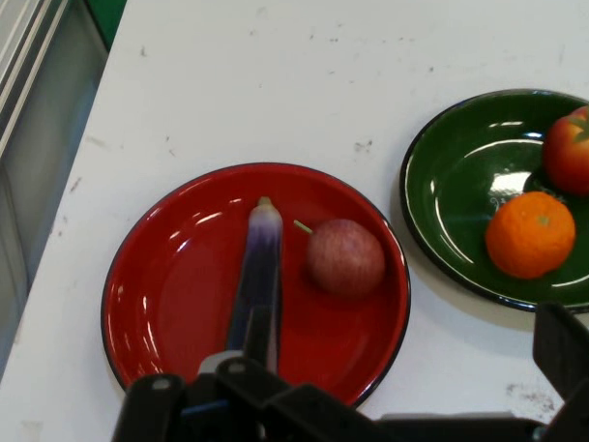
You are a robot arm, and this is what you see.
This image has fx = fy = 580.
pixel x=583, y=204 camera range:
512 millimetres.
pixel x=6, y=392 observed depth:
471 millimetres.
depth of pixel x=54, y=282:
519 millimetres.
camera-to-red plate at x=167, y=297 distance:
498 millimetres.
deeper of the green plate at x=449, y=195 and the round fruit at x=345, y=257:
The green plate.
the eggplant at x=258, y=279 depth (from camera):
460 millimetres.
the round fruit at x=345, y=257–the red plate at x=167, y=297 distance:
160 millimetres.
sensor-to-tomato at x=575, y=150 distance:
477 millimetres.
